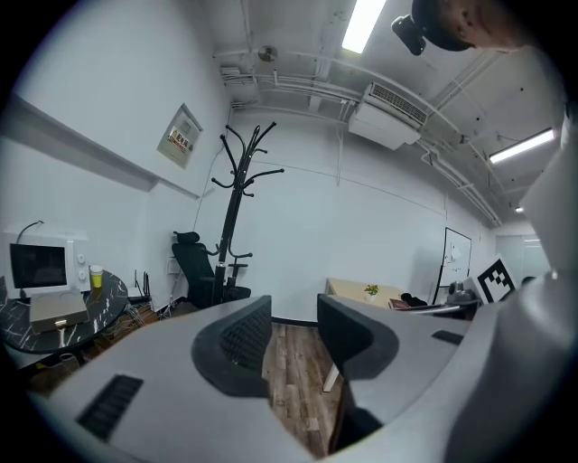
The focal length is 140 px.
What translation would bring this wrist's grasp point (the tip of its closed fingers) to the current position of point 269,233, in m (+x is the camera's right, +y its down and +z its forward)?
(-0.284, -0.007, 1.562)

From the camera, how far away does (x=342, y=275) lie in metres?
1.700

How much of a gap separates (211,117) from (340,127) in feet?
6.139

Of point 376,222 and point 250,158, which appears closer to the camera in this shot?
point 250,158

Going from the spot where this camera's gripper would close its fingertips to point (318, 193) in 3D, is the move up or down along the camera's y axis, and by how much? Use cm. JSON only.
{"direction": "up", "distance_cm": 52.6}

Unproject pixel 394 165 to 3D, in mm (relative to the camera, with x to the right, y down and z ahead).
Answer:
(1703, -1083, 1836)

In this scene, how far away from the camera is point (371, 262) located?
68.02 inches

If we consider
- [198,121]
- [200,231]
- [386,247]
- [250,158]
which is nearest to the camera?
[250,158]

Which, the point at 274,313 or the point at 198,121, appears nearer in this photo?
the point at 198,121

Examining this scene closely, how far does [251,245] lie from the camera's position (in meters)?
1.649

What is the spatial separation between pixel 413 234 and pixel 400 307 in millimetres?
1547

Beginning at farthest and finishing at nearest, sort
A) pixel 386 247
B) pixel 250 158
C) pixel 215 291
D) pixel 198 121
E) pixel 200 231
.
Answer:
pixel 386 247 → pixel 200 231 → pixel 198 121 → pixel 250 158 → pixel 215 291

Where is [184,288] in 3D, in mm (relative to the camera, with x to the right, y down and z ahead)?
(-1435, 778, 1472)

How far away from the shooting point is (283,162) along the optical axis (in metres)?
1.738

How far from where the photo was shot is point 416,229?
5.905ft

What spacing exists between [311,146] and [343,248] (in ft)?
4.866

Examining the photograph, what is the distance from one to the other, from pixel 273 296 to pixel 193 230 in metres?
1.341

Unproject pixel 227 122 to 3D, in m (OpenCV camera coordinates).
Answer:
(-0.977, -1.624, 1.633)

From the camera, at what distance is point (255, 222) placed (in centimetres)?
166.9

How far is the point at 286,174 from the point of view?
173.1cm

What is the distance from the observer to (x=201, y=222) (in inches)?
61.98

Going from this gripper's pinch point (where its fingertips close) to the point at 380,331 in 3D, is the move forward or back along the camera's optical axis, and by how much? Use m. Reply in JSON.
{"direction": "back", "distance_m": 0.057}

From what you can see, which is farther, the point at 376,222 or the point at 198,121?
the point at 376,222

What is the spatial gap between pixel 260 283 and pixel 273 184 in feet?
4.222

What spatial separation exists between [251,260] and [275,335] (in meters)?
0.949

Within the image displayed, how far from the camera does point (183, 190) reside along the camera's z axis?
4.127ft

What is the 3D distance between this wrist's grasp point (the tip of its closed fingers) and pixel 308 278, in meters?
1.674
